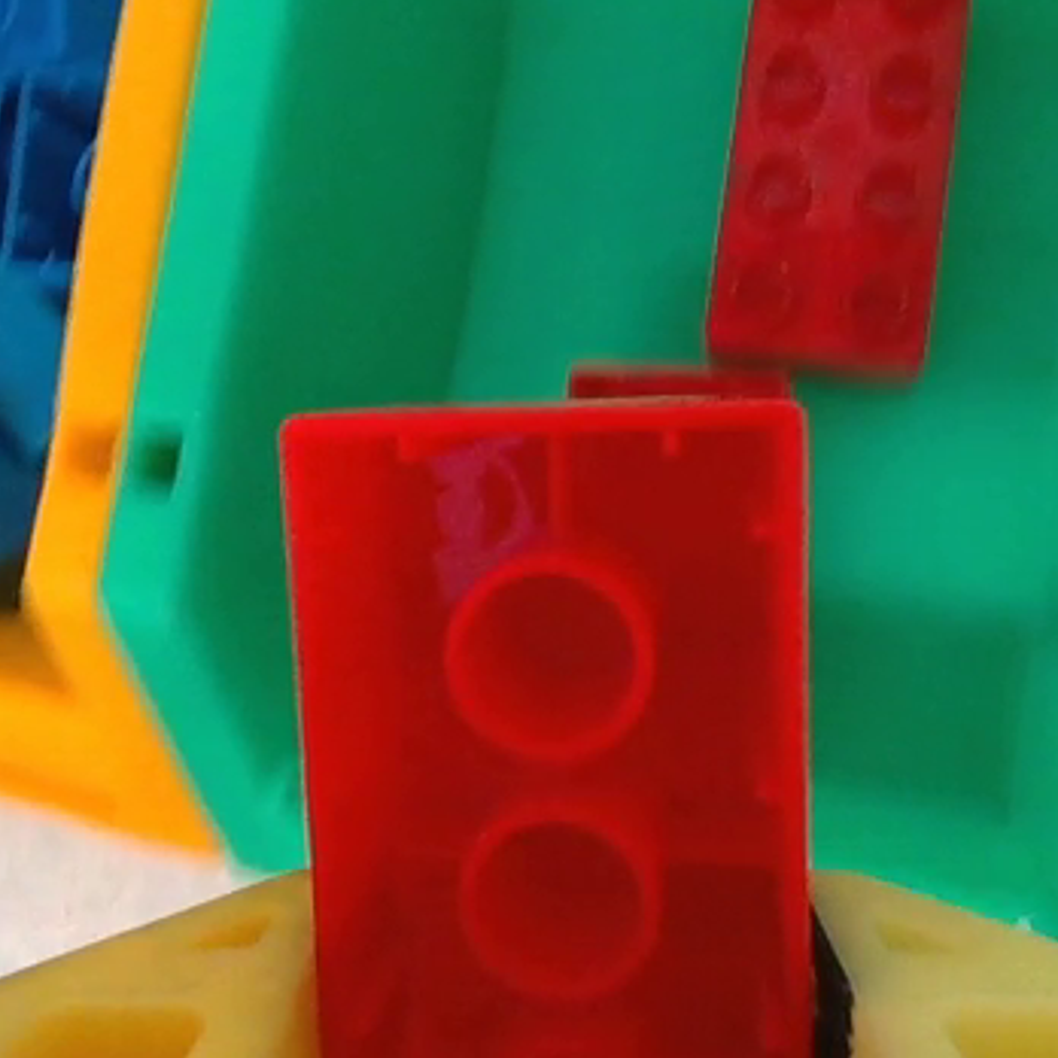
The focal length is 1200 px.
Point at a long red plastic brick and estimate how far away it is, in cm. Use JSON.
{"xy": [557, 788], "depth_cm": 7.3}
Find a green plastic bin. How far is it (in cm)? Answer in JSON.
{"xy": [363, 208], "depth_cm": 15.8}
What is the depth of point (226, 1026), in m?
0.067
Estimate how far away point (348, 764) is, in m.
0.073
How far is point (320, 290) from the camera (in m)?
0.148
